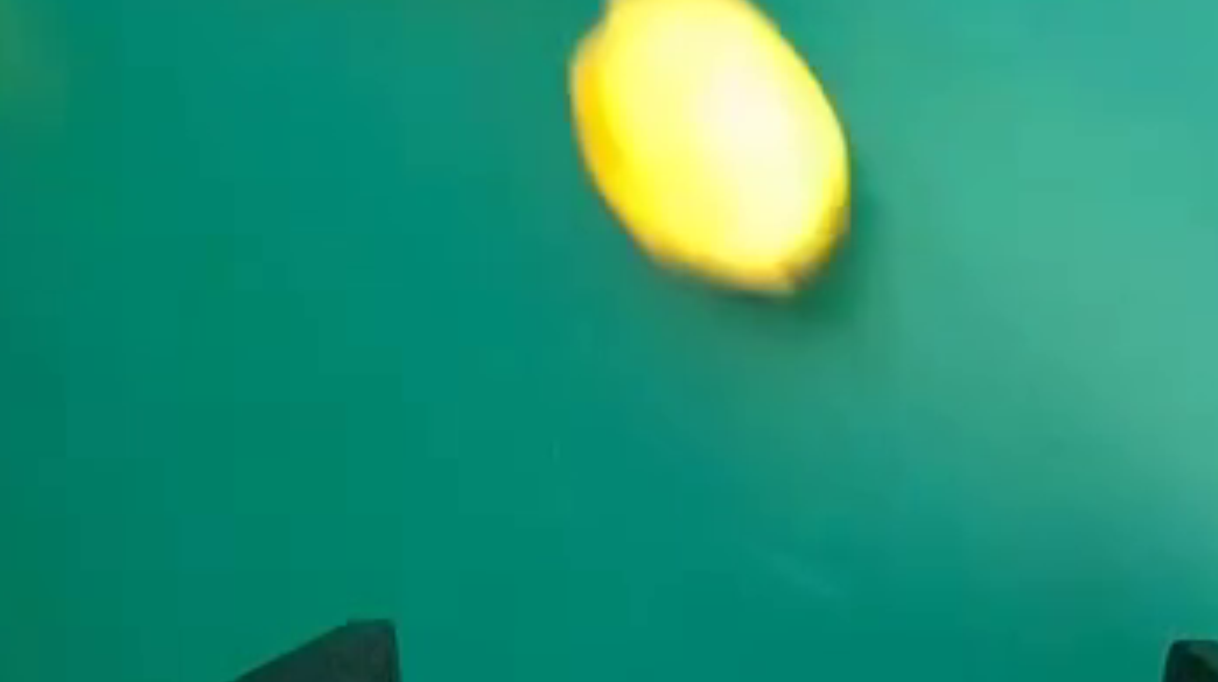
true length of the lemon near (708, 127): 6.8 centimetres
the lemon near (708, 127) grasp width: 4.7 centimetres
